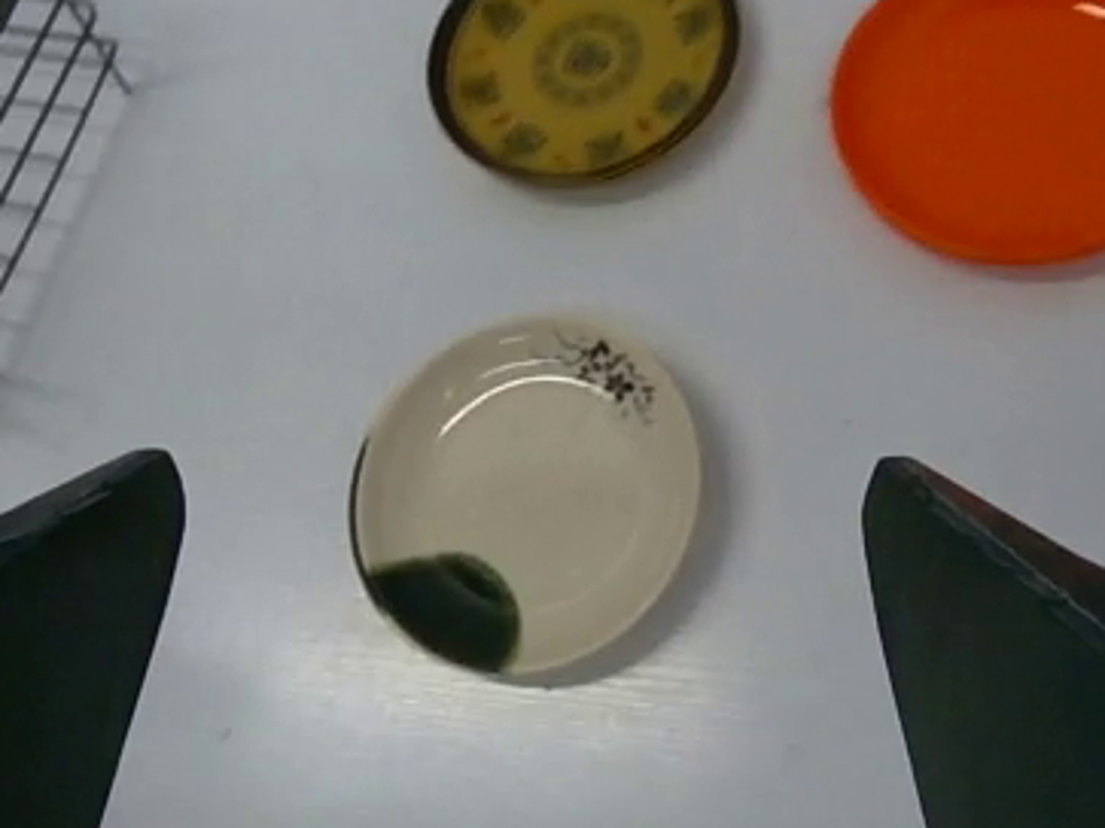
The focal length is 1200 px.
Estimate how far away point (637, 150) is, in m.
0.552
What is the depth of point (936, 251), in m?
0.497
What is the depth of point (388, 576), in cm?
50.4
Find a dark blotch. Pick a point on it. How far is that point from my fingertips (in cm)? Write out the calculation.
Where the fingertips would meet: pixel (515, 483), depth ≈ 14.9 cm
Dark blotch: pixel (449, 607), depth ≈ 49.7 cm
Ahead = object depth - fingertip depth = 49.7 - 14.9 = 34.8 cm
Right of the fingertips ≈ -4.1 cm
Down from the fingertips ≈ 9.6 cm
Straight-line distance = √(ahead² + right² + down²) = √(34.8² + (-4.1)² + 9.6²) = 36.3 cm
